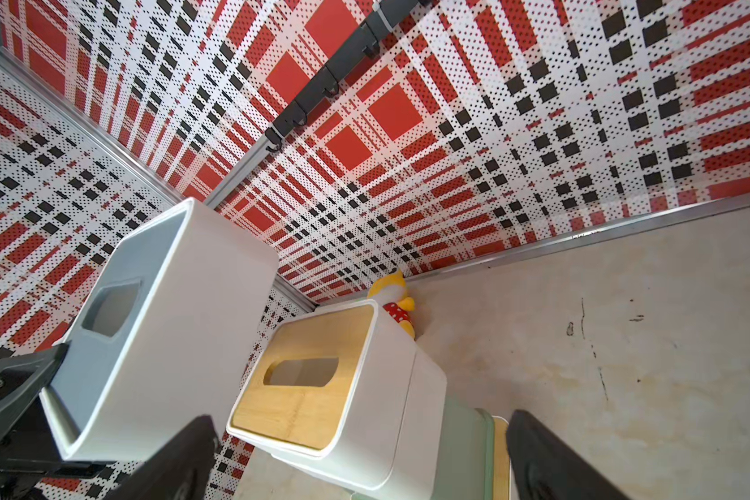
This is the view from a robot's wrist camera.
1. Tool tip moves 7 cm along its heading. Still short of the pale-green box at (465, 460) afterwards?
yes
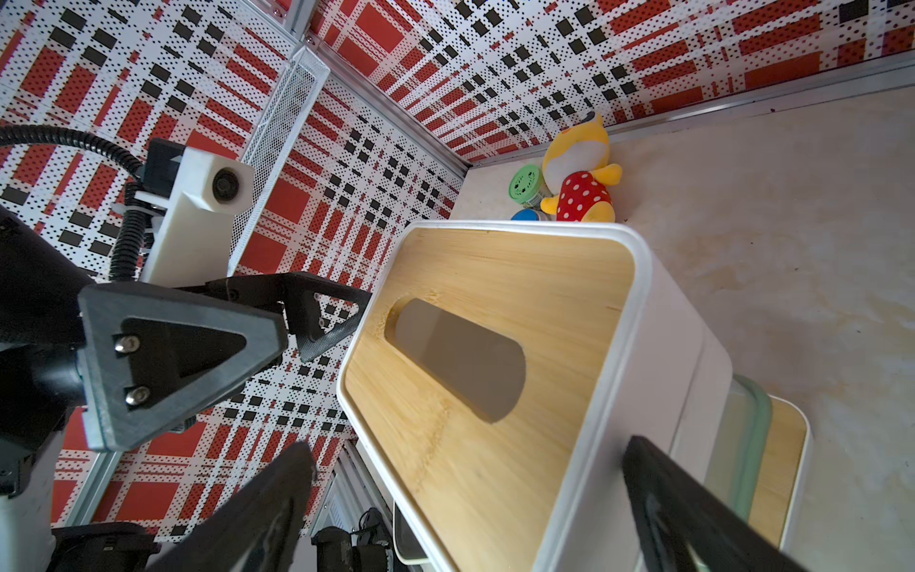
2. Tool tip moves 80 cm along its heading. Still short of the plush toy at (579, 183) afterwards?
no
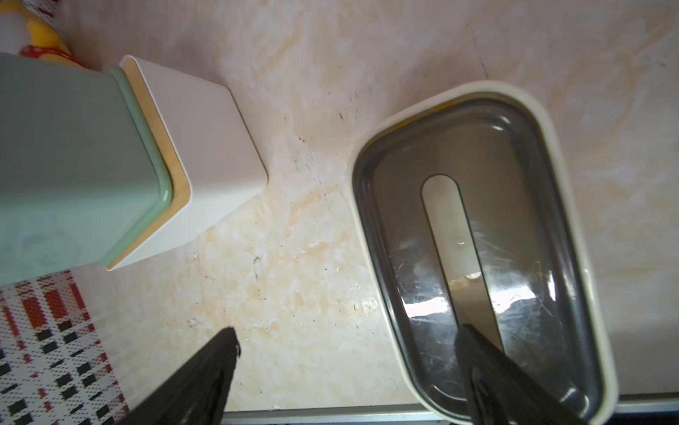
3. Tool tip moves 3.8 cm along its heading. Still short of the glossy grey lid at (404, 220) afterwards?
yes
